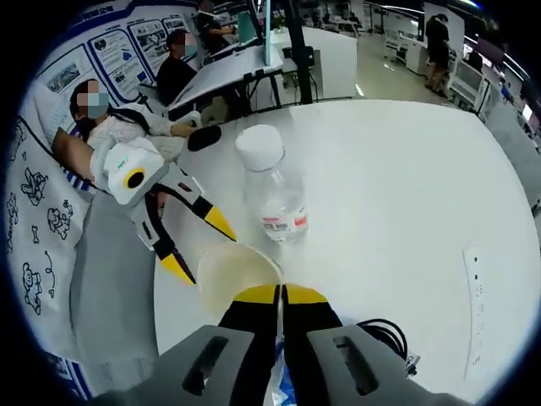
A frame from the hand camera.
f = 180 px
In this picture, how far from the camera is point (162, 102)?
1182 millimeters.
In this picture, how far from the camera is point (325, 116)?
386 millimeters.
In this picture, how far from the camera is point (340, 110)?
390 millimeters.
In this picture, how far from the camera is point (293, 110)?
417 millimeters.
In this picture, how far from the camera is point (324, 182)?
295 millimeters.
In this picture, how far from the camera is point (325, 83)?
1503 millimeters.
